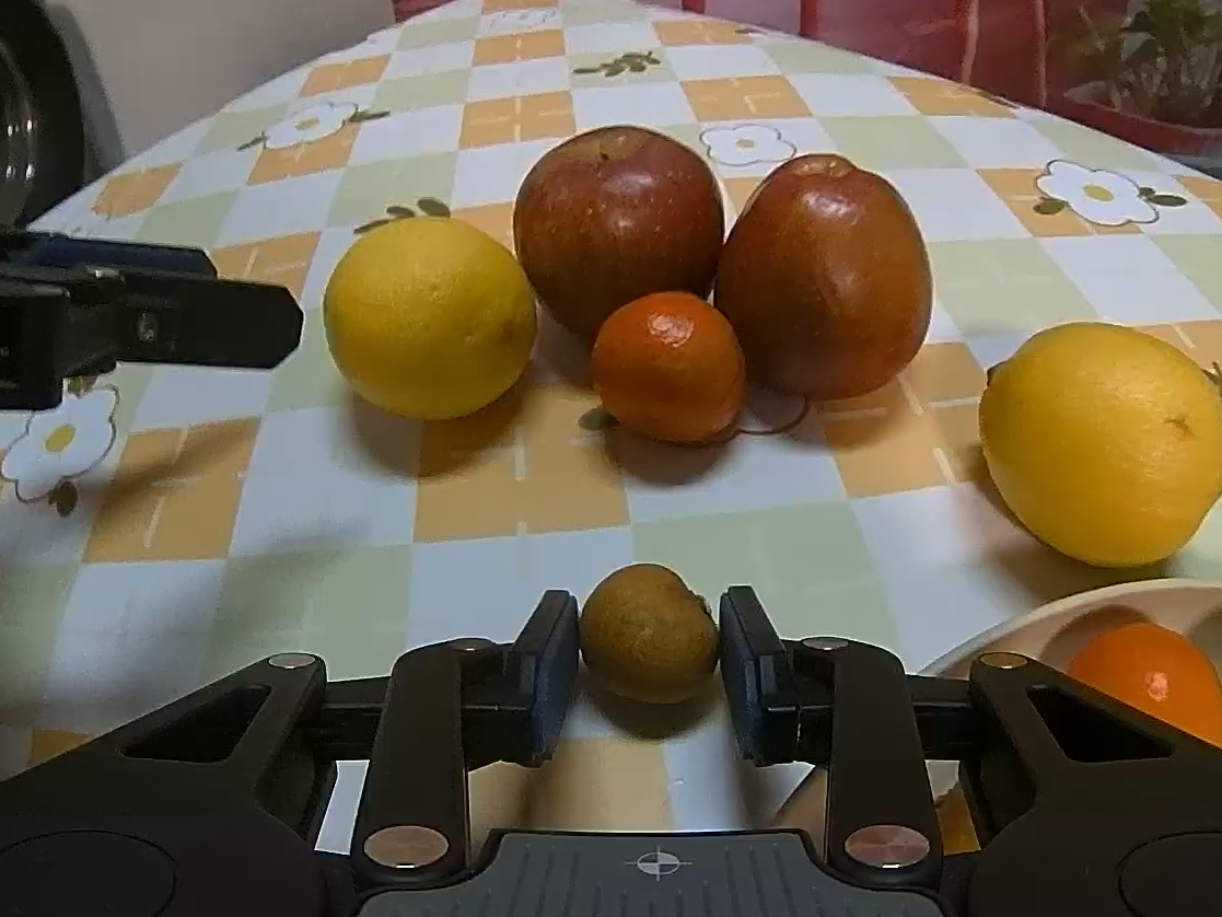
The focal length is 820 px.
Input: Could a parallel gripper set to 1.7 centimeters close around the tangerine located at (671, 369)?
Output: No
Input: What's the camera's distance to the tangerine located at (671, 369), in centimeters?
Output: 19.8 centimeters
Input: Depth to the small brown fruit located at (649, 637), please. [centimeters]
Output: 13.4 centimeters
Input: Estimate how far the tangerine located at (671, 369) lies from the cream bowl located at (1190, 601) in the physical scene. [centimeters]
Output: 13.2 centimeters
